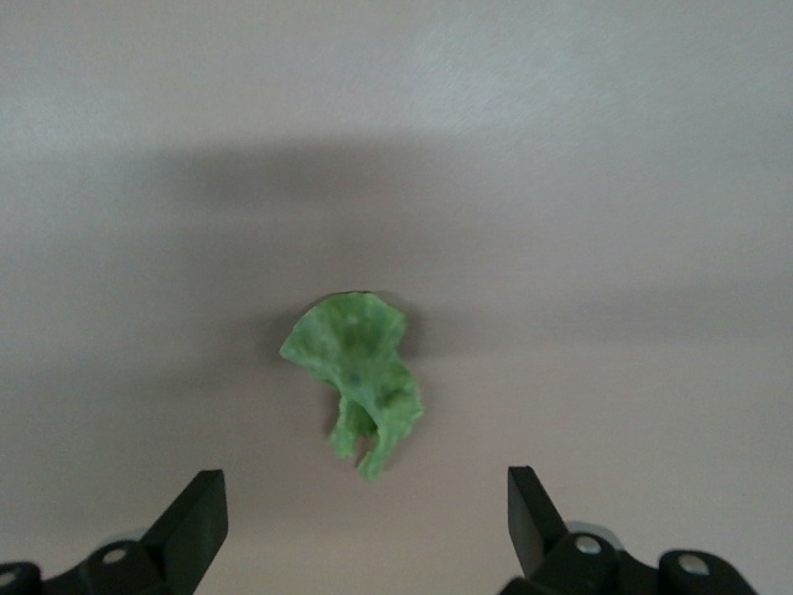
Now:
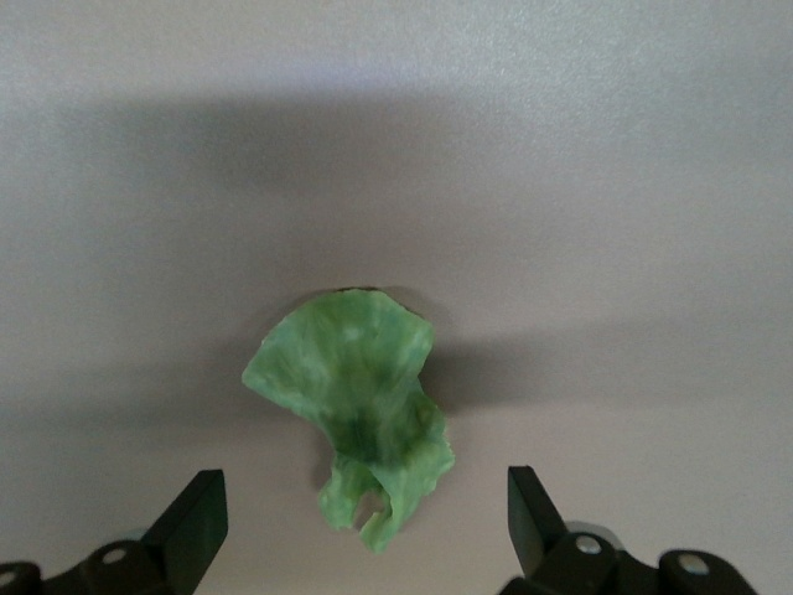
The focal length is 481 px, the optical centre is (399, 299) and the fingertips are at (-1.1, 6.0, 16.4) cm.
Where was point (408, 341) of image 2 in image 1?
[389, 325]
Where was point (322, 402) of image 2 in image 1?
[334, 362]
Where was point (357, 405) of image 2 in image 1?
[356, 365]
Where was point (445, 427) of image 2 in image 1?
[416, 386]
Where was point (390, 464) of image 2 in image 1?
[378, 405]
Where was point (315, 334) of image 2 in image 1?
[329, 320]
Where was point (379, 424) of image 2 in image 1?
[371, 379]
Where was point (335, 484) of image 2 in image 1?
[341, 418]
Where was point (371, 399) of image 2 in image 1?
[365, 362]
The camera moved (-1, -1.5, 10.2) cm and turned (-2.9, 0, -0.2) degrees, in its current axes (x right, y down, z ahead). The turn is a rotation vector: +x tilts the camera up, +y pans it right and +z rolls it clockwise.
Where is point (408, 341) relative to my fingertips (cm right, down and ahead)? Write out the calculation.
Same point in image 1: (389, 325)
Lens distortion: small
With the camera's turn undone = (389, 325) rotated by (2.9, 0, 0.2) degrees = (389, 301)
Disparity in y = 301 - 341 = -40 px
Pixels from centre = 301 - 299 = 2 px
Depth = (focal length × move down - pixels from centre × move ahead) / disparity = (481 × (-1.5) - 2 × 10.2) / (-40) = (-721.5 - 20.4) / (-40) = -741.9 / (-40) = 18.5 cm
Right of the camera = (x - centre x) × depth / focal length = (408 - 399) × 18.5 / 481 = 0.3 cm
Down from the camera = (y - centre y) × depth / focal length = (341 - 299) × 18.5 / 481 = 1.6 cm
From the fingertips = (right, down, depth) - fingertips = (0.3, 1.6, 18.5) - (-1.1, 6.0, 16.4) = (1.4, -4.4, 2.1) cm
If I closed now, would that point be between the fingertips? no
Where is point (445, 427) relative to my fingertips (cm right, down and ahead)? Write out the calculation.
Same point in image 1: (416, 386)
Lens distortion: small
With the camera's turn undone = (416, 386) rotated by (2.9, 0, 0.2) degrees = (416, 361)
Disparity in y = 361 - 427 = -66 px
Pixels from centre = 361 - 299 = 62 px
Depth = (focal length × move down - pixels from centre × move ahead) / disparity = (481 × (-1.5) - 62 × 10.2) / (-66) = (-721.5 - 632.4) / (-66) = -1353.9 / (-66) = 20.5 cm
Right of the camera = (x - centre x) × depth / focal length = (445 - 399) × 20.5 / 481 = 2.0 cm
Down from the camera = (y - centre y) × depth / focal length = (427 - 299) × 20.5 / 481 = 5.5 cm
From the fingertips = (right, down, depth) - fingertips = (2.0, 5.5, 20.5) - (-1.1, 6.0, 16.4) = (3.1, -0.5, 4.1) cm
If I closed now, would that point be between the fingertips? no
